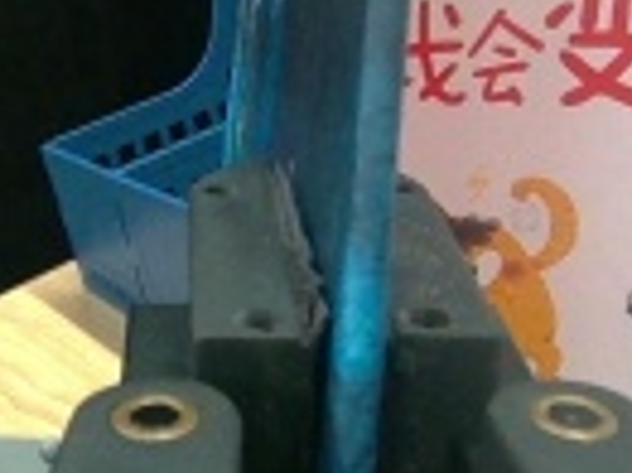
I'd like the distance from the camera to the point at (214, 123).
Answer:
I'd say 592 millimetres.
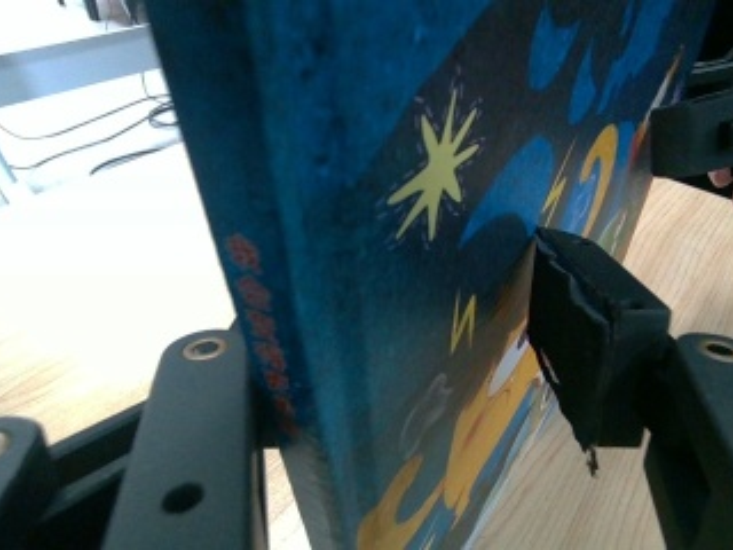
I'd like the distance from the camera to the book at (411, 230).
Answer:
I'd say 64 millimetres.
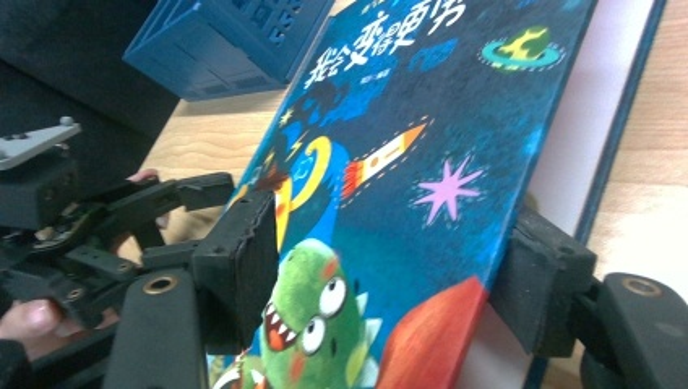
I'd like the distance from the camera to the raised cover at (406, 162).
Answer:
I'd say 133 millimetres.
